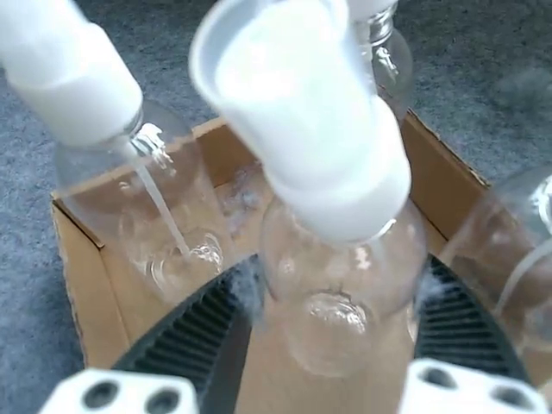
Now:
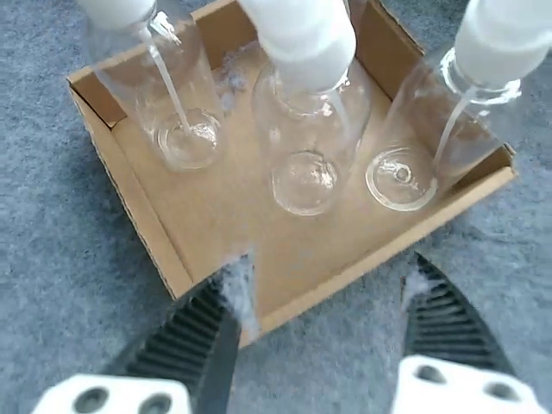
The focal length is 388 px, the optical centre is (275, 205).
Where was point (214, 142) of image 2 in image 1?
[219, 268]
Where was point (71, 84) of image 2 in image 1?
[54, 200]
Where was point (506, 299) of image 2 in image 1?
out of view
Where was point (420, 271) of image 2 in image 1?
on the gripper
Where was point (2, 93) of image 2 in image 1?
out of view
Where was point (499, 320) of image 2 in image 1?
out of view
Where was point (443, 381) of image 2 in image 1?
on the gripper
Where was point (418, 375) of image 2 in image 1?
on the gripper
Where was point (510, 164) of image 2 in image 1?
out of view
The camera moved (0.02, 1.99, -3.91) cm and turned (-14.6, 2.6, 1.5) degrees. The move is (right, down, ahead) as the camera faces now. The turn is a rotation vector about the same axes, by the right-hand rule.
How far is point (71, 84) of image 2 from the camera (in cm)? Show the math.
Same point in image 1: (54, 200)
Lens distortion: small
With the camera's turn undone = (54, 200) rotated by (14.6, -2.6, -1.5) degrees = (20, 104)
Disparity in x = 20 - 71 = -51 px
Pixels from centre = 20 - 275 = -255 px
Depth = (focal length * move right - pixels from centre * move ahead) / disparity = (388 * 0.02 - (-255) * (-3.91)) / (-51) = (7.76 - 997.05) / (-51) = -989.29 / (-51) = 19.4 cm
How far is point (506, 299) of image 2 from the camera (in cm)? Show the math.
Same point in image 1: out of view, so can't triangulate
Depth by eye ≈ 19.3 cm
